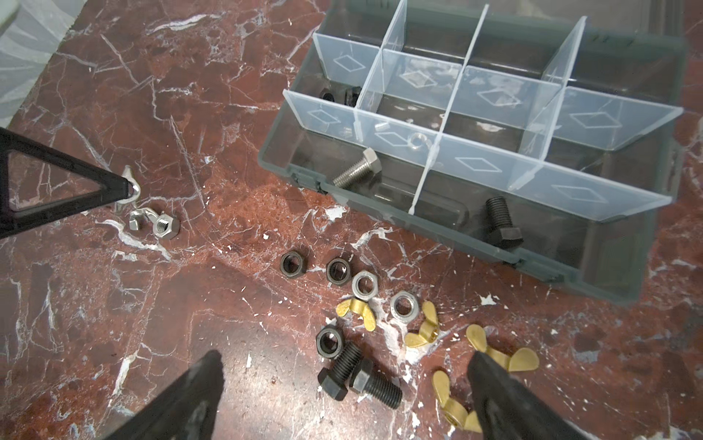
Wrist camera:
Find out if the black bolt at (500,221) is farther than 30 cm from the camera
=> no
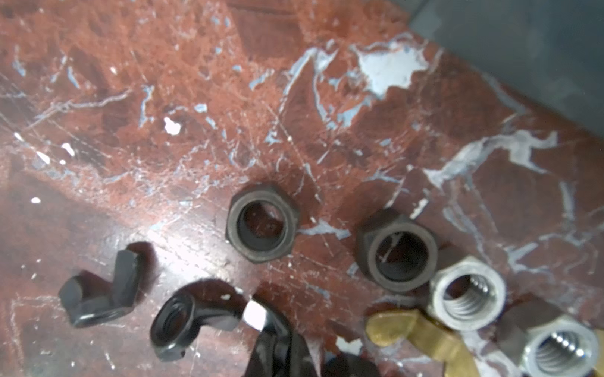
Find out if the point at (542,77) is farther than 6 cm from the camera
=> yes
